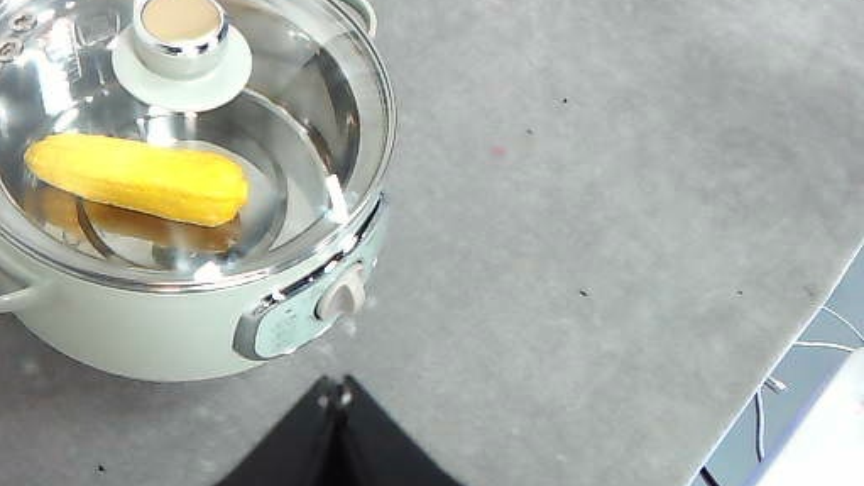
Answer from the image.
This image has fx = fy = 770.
[request] Which is at a greater distance from the camera, the corn at (196, 187) or the lid?
[reply] The corn
[request] the corn at (196, 187) how wide
[reply] 1.6 inches
[request] how long is the thing, the corn at (196, 187)
[reply] 5.1 inches
